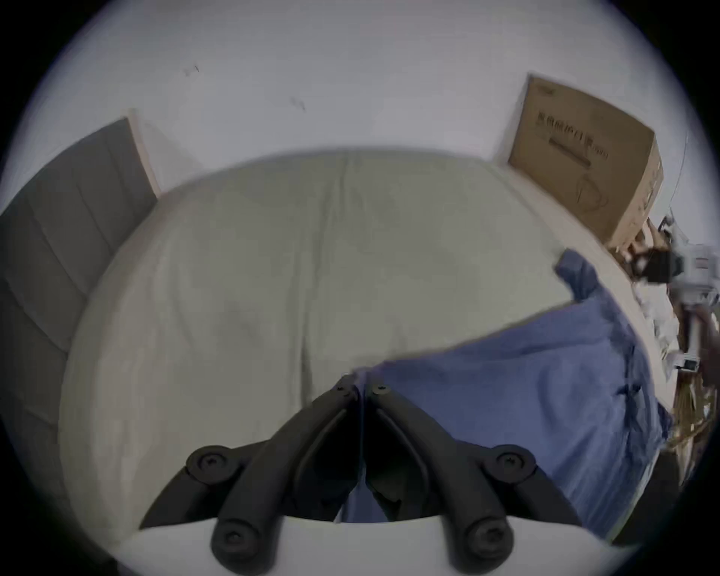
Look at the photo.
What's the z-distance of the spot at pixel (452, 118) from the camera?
583 millimetres
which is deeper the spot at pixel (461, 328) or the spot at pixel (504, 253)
The spot at pixel (504, 253)
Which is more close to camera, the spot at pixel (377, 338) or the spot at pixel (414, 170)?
The spot at pixel (377, 338)
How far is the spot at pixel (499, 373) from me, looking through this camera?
169 millimetres
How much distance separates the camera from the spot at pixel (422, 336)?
201 millimetres
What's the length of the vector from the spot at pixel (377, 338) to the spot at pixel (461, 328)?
90 millimetres
